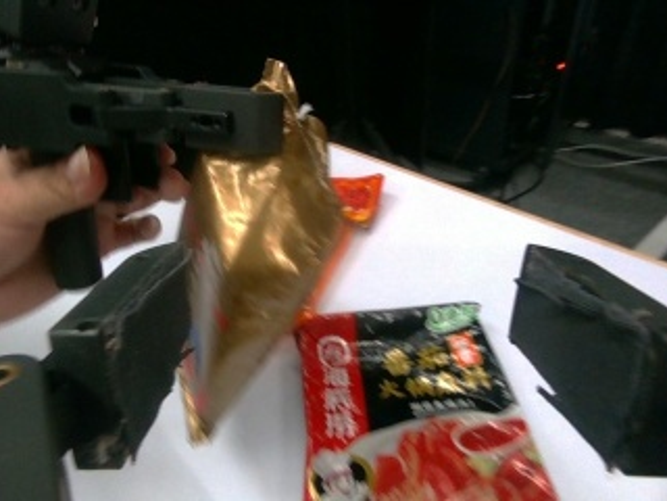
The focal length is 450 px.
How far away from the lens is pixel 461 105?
5.116 ft

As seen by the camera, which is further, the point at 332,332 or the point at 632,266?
the point at 632,266

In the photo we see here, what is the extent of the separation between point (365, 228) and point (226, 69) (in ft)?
3.21

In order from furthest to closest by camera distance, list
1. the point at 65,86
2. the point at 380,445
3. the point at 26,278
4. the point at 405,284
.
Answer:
the point at 405,284
the point at 380,445
the point at 26,278
the point at 65,86

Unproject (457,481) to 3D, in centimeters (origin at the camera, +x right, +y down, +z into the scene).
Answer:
(6.7, 12.6, 25.1)

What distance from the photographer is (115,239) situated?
8.95 inches

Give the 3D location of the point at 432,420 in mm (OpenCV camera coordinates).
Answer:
(63, 108, 293)

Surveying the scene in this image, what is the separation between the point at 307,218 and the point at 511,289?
30.9cm

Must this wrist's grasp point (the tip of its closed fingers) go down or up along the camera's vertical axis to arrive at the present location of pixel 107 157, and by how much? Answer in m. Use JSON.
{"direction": "up", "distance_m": 0.043}

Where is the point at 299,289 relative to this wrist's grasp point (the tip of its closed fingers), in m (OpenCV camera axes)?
(-0.015, 0.009, 0.063)

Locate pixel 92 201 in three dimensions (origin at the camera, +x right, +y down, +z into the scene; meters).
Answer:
(-0.097, -0.020, 0.177)

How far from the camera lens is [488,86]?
1.48 m

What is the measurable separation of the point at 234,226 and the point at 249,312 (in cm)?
3.5

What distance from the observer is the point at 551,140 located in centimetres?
166.0

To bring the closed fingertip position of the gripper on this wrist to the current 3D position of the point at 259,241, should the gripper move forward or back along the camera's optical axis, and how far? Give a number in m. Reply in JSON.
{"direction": "forward", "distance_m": 0.053}

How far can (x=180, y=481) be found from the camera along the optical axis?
293 mm

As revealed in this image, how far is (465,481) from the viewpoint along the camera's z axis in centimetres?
25.2

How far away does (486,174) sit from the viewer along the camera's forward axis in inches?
70.98

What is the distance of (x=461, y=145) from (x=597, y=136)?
76.7 centimetres

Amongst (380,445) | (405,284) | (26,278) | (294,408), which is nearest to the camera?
(26,278)

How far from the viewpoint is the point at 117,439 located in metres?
0.07

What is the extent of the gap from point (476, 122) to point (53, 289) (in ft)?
5.17

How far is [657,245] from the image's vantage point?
1.40 m

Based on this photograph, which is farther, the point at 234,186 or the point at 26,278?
the point at 26,278

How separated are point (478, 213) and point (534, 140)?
1438 millimetres

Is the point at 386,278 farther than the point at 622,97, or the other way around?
the point at 622,97

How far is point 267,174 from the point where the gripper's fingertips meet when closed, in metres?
0.07
